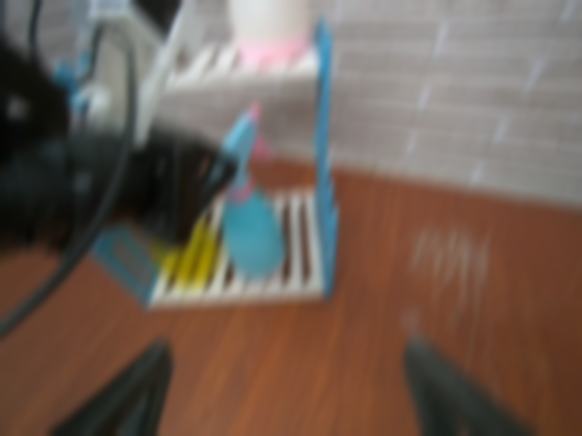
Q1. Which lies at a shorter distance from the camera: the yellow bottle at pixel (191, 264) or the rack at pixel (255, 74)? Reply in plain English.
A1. Should be the rack.

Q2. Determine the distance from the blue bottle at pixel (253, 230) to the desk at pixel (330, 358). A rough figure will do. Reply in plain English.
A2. It comes to 0.19 m.

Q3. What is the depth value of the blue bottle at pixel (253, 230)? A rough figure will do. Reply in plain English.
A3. That's 0.30 m.

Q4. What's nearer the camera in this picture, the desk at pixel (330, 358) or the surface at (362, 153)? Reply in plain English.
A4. The desk at pixel (330, 358) is closer to the camera.

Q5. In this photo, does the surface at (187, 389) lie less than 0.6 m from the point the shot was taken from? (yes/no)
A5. yes

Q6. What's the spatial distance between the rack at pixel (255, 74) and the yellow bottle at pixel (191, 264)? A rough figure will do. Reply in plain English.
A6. About 0.26 m apart.

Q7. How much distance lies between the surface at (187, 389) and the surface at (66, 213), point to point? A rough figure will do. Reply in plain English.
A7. Roughly 0.29 m.

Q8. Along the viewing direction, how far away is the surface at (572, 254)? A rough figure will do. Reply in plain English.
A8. About 0.41 m from the camera.

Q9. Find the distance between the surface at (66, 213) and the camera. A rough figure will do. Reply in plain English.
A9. Close to 0.12 m.

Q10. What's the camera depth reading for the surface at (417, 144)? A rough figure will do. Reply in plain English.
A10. It's about 0.53 m away.

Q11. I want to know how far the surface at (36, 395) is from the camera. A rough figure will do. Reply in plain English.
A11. Looks like 0.33 m.

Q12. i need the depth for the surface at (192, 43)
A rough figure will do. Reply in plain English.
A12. Its depth is about 0.16 m.

